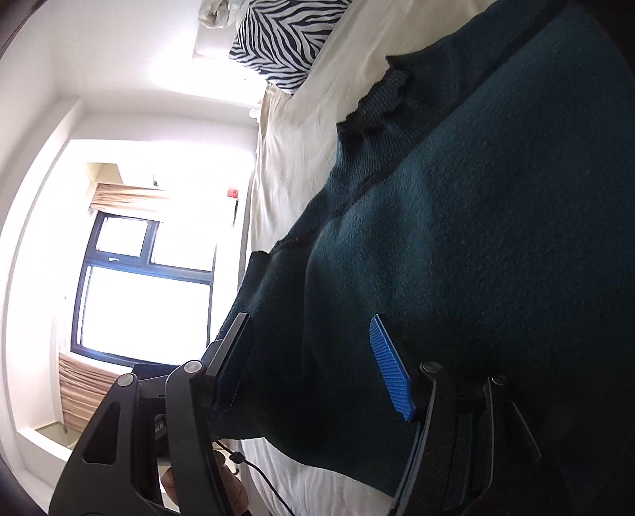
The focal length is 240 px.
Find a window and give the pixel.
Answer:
[139, 278]

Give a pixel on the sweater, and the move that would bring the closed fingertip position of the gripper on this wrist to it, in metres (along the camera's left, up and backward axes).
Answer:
(457, 238), offset (-0.072, 0.045, 0.023)

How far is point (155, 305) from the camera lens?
2277 millimetres

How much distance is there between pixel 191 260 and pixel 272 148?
2370mm

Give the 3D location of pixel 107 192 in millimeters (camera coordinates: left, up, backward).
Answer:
(2435, 748, -2106)

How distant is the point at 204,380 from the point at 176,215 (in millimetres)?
2962

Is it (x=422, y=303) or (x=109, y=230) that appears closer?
(x=422, y=303)

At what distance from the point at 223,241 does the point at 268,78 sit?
7.432ft

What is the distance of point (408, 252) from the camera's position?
13.6 cm

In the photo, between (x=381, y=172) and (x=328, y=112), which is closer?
(x=381, y=172)

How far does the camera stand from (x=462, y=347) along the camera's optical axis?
0.300 ft

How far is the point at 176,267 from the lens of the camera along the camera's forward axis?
2529 mm

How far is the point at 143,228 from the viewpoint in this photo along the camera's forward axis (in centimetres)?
249.0

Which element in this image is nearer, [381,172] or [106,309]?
[381,172]

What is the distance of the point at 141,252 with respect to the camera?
2384mm

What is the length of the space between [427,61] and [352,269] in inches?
6.73

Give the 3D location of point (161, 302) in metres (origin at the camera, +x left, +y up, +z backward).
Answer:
(1.654, -0.523, -2.325)

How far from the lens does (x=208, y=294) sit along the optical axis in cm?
258.7

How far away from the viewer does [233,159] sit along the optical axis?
208.8 cm
